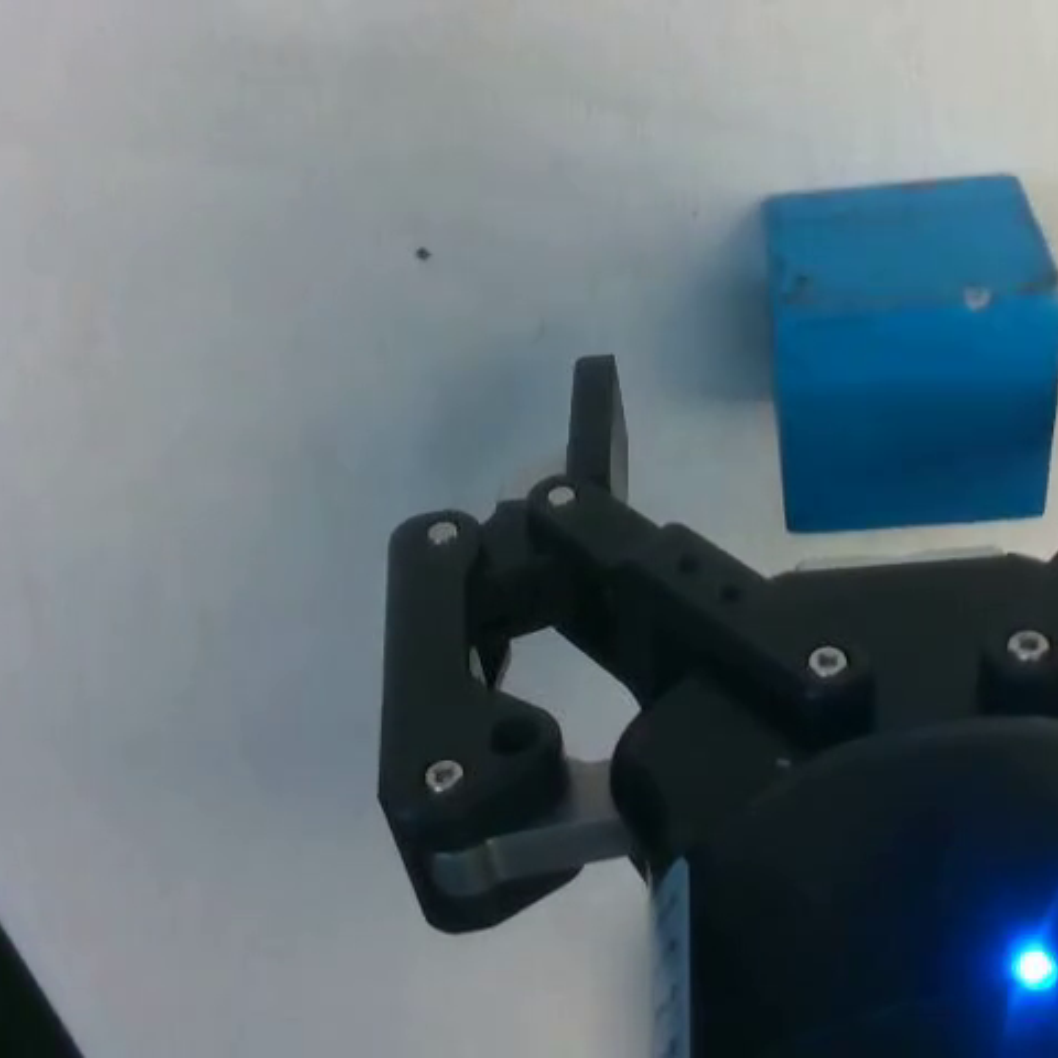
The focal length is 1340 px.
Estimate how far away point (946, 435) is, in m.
0.243
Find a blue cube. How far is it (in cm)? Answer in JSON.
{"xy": [918, 296], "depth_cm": 23.2}
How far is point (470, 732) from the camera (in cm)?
15.2
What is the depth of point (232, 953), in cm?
43.4
